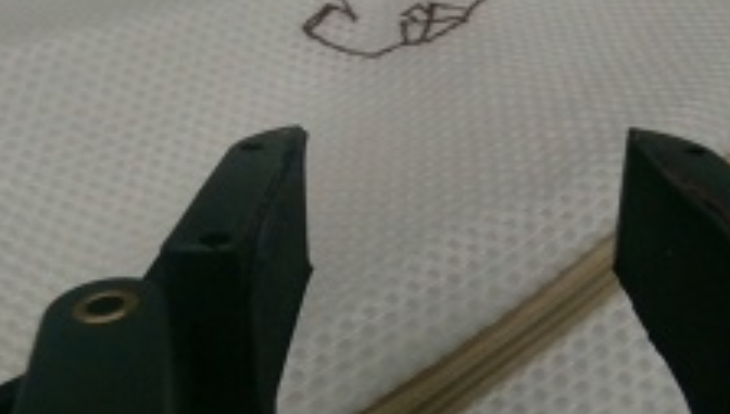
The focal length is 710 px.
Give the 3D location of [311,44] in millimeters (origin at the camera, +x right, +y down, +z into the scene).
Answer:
(-17, -51, 218)

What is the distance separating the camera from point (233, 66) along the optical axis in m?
0.212

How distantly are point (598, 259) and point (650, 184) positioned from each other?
8.2 cm

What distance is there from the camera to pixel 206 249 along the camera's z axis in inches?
2.98

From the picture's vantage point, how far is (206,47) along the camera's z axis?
0.214m

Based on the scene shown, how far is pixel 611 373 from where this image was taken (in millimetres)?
154

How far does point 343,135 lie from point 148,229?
0.058 meters

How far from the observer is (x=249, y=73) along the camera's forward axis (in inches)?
8.29

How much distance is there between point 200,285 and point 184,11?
16.3cm

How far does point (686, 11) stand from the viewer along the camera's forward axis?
23.1 cm

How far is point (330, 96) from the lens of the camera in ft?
0.680

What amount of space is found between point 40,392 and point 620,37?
20.9 centimetres

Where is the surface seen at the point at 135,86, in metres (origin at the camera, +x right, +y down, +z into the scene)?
(-0.066, -0.035, 0.204)

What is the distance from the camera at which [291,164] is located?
0.097m

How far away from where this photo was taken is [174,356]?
70 millimetres

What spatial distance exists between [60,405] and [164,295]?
0.057 ft

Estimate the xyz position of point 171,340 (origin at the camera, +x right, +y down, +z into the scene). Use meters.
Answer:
(-0.019, 0.013, 0.071)
